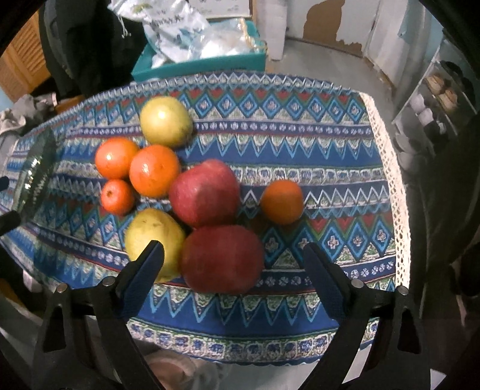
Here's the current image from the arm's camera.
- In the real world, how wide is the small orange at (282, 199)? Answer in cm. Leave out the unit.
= 4.4
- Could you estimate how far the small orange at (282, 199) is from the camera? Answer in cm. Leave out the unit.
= 17.6
